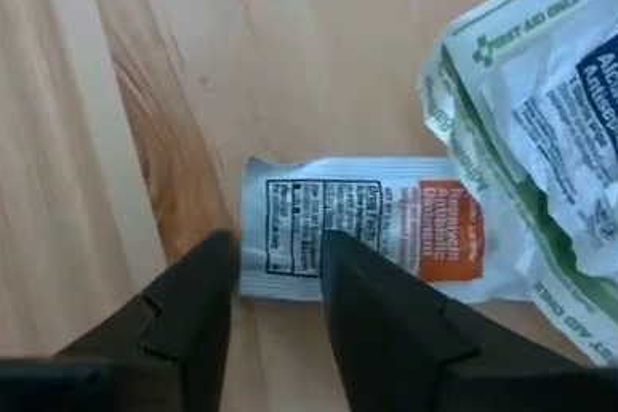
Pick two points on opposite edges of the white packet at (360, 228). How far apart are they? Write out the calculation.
Actual size ≈ 4.2 cm
Opposite edges: (244, 228), (487, 230)
Size in the image = sqrt((487 - 244)^2 + (230 - 228)^2) = 243 px
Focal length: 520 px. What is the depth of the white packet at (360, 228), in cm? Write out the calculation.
Depth = focal length * actual size / size in the image = 520 * 4.2 / 243 = 9.0 cm
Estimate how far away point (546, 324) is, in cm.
9.2
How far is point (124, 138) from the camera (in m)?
0.084
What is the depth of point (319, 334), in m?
0.088
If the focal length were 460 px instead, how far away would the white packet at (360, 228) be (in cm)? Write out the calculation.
Depth = focal length * actual size / size in the image = 460 * 4.2 / 243 = 8.0 cm
